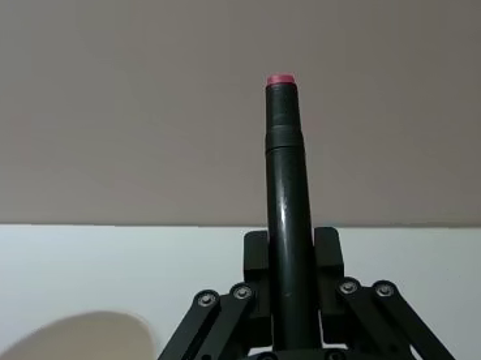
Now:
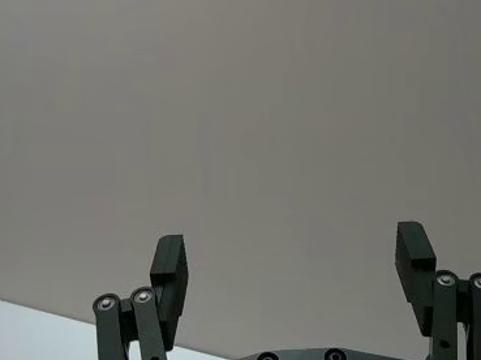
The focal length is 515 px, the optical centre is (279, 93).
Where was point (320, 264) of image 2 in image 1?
[163, 118]
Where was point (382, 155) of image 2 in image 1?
[202, 10]
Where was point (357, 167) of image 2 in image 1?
[182, 24]
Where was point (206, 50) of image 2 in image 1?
out of view
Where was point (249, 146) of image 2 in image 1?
[81, 19]
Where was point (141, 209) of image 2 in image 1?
out of view
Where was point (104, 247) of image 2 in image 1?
out of view
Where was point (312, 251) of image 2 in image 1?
[155, 108]
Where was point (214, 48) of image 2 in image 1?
out of view
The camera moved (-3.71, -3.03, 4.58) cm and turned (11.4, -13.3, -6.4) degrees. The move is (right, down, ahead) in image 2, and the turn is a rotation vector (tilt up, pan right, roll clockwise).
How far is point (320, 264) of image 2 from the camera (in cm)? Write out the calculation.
Same point in image 1: (163, 118)
Lens distortion: small
Corrected for the turn = (163, 118) rotated by (-11.4, 13.3, 6.4) degrees = (275, 215)
Shift in y = 215 - 264 = -49 px
Pixels from centre = 215 - 93 = 122 px
Depth = (focal length * move down - pixels from centre * move ahead) / shift = (515 * (-3.03) - 122 * 4.58) / (-49) = (-1560.45 - 558.76) / (-49) = -2119.21 / (-49) = 43.2 cm
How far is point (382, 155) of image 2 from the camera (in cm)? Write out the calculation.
Same point in image 1: (202, 10)
Lens distortion: small
Corrected for the turn = (202, 10) rotated by (-11.4, 13.3, 6.4) degrees = (326, 112)
Shift in x = 326 - 382 = -56 px
Pixels from centre = 326 - 279 = 47 px
Depth = (focal length * move right - pixels from centre * move ahead) / shift = (515 * (-3.71) - 47 * 4.58) / (-56) = (-1910.65 - 215.26) / (-56) = -2125.91 / (-56) = 38.0 cm
